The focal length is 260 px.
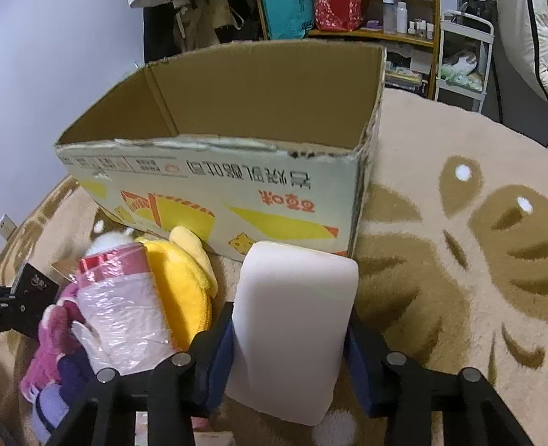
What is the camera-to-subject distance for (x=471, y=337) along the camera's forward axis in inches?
4.77

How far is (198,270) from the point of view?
15.5cm

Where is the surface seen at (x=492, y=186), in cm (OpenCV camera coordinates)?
(21.4, -4.1, 19.2)

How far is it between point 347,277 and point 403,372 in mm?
43

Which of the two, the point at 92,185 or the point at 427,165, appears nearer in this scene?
the point at 92,185

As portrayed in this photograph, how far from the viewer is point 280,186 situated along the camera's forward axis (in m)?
0.10

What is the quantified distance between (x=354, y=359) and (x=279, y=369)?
3.2 cm

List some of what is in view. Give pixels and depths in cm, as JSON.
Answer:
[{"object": "open cardboard box", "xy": [246, 197], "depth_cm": 11.6}, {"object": "white foam block", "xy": [292, 328], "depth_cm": 9.5}]

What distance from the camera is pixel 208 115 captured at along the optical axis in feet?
0.88

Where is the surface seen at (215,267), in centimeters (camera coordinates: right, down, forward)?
(-4.4, 3.3, 19.3)

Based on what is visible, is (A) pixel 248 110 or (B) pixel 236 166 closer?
(B) pixel 236 166

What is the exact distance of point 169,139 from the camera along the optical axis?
104mm

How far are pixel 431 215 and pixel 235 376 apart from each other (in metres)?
0.18

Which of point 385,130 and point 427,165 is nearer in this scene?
point 427,165

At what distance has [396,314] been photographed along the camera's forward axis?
14.5 centimetres

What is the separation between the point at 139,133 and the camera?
254 millimetres

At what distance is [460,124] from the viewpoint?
275 mm

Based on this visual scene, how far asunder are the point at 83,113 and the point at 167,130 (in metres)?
0.12
